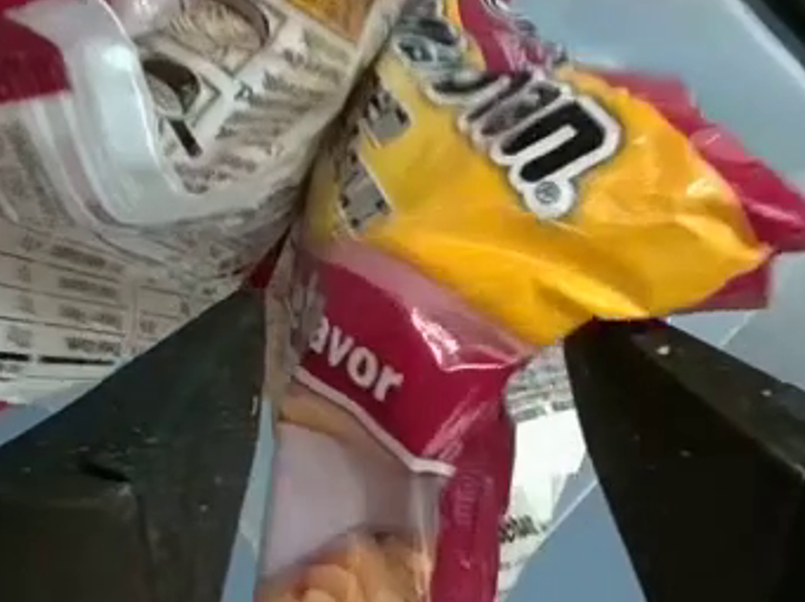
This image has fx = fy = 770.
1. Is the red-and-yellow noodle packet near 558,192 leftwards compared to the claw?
no
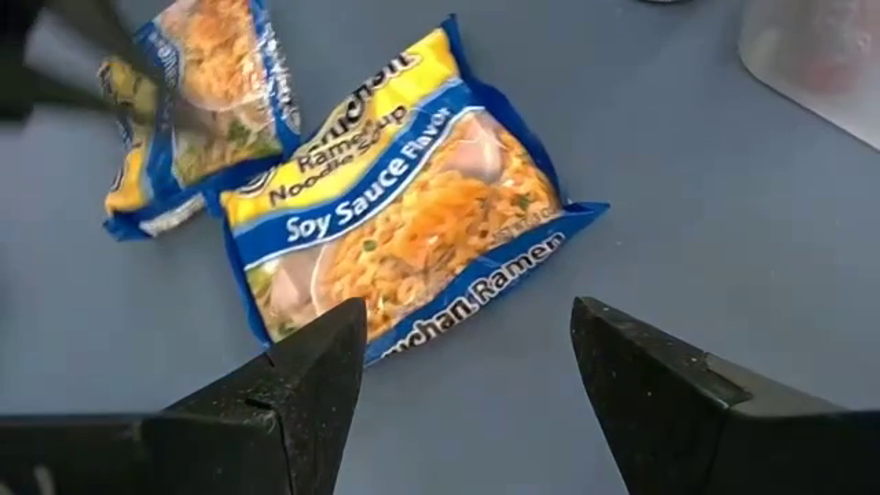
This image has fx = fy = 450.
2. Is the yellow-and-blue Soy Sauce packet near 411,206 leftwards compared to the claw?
yes
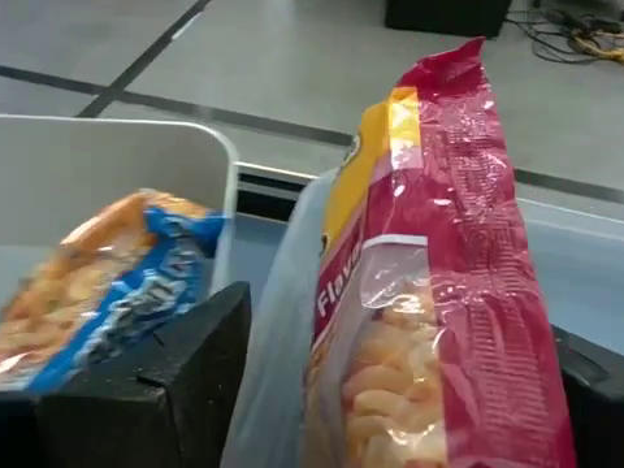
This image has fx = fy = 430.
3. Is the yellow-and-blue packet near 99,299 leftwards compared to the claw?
yes
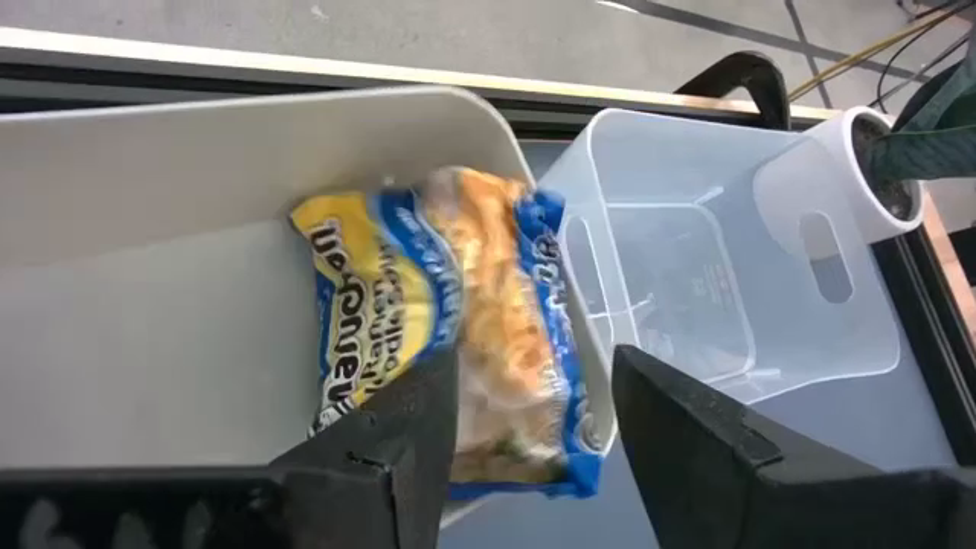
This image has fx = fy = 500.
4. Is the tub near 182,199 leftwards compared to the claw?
yes
